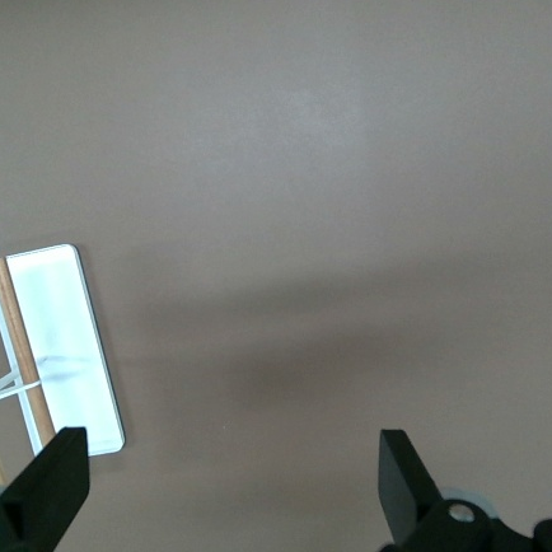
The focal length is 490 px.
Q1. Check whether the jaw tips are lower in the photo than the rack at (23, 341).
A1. yes

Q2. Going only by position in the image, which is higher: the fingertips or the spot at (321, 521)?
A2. the fingertips

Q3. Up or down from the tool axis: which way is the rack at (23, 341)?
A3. down

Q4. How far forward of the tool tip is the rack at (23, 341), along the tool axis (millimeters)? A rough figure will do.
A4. 272

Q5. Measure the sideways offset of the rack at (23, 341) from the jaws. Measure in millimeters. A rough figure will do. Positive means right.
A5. -209

